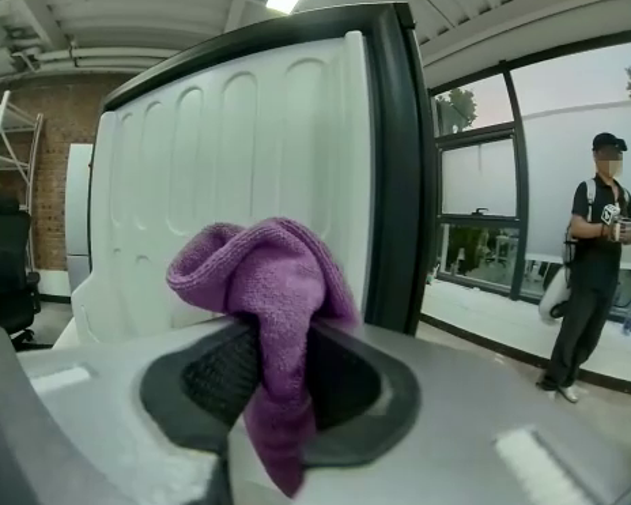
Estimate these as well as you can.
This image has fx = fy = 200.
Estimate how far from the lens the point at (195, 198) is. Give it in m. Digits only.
0.154
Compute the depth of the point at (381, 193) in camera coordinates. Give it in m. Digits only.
0.119
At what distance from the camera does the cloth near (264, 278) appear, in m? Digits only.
0.090
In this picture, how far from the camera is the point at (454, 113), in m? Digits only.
1.630
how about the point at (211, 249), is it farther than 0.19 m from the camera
No
